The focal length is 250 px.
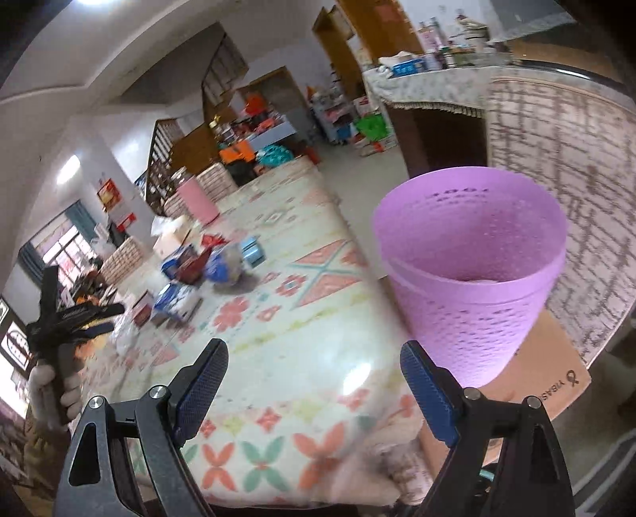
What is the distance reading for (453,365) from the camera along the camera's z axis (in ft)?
0.749

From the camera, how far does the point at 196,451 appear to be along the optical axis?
0.512 feet

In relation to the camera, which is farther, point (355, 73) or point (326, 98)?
point (326, 98)

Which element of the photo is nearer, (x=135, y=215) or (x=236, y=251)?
(x=236, y=251)

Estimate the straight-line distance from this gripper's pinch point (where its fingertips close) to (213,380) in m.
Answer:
0.058

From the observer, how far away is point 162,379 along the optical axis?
9.86 inches

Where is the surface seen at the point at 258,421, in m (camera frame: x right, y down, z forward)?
(-0.043, 0.113, 0.161)

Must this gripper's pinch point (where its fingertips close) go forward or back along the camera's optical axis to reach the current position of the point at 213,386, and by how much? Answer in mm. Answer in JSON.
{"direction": "back", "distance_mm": 38}

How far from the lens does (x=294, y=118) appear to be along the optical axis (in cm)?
406.4

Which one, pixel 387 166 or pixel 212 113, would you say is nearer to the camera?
pixel 387 166

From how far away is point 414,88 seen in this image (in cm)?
88.3

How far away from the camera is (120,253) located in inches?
37.36

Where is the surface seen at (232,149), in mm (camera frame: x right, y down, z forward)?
(-967, -1494, 2533)

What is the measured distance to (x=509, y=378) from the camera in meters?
0.254

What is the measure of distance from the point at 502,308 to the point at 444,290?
0.050 metres

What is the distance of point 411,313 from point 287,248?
0.186m

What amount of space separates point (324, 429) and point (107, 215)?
3713mm

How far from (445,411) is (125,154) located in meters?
5.423

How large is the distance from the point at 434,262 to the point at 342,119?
3964 mm

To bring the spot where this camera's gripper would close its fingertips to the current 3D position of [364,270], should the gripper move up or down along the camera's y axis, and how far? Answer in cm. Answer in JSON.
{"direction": "up", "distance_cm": 4.1}

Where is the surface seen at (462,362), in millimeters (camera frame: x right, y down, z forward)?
(160, 94, 215)

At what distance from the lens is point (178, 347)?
0.930 feet

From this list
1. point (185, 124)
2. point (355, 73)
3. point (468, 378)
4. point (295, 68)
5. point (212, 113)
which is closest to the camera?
point (468, 378)

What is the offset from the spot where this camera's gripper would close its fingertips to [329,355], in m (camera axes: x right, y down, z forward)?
(0.011, 0.025, 0.051)

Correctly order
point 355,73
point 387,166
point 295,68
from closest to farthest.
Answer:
1. point 387,166
2. point 355,73
3. point 295,68

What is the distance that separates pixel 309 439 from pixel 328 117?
13.727ft

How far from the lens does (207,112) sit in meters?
3.028
